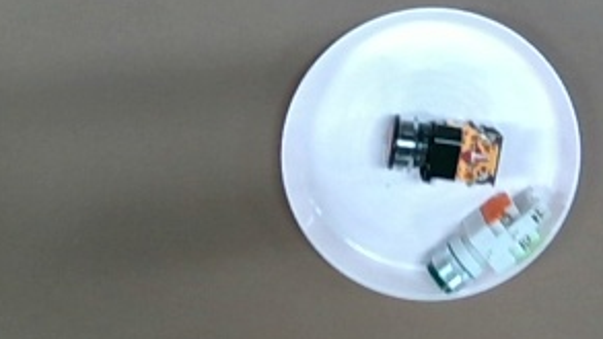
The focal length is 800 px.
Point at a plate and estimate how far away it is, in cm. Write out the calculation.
Position in the image: (437, 64)
Opposite edges: (282, 155), (579, 155)
Apparent span = 579 − 282 = 297 px
Actual span ≈ 18.7 cm
Distance from the camera = focal length × actual span ÷ apparent span = 800 × 18.7 ÷ 297 = 50.4 cm
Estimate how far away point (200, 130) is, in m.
0.51
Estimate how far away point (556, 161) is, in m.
0.51
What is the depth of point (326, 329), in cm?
53.0
